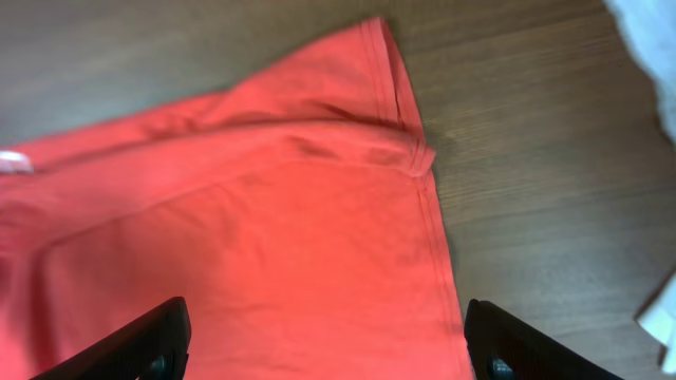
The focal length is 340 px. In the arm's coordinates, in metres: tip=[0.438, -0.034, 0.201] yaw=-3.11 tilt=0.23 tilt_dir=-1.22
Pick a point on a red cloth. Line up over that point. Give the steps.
Red cloth: at (240, 200)
Spot straight below the gripper: (353, 180)
Gap right in the picture ≈ -0.103 m
Gap up in the picture ≈ -0.020 m
Picture right, in the arm's axes = (cos(yaw), sin(yaw)) = (cos(-3.11), sin(-3.11)) = (-1.000, -0.032)
Picture up, in the arm's axes = (-sin(yaw), cos(yaw)) = (0.032, -1.000)
Move = gap right × picture right + gap up × picture up = -0.103 × (-1.000, -0.032) + (-0.020) × (0.032, -1.000) = (0.102, 0.023) m
New position = tip + move = (0.438, -0.034) + (0.102, 0.023) = (0.540, -0.011) m
Distance to move = √(0.102² + 0.023²) = 0.105 m
Lined up before the move (within 0.02 m)? 0.105 ≥ 0.02, so no
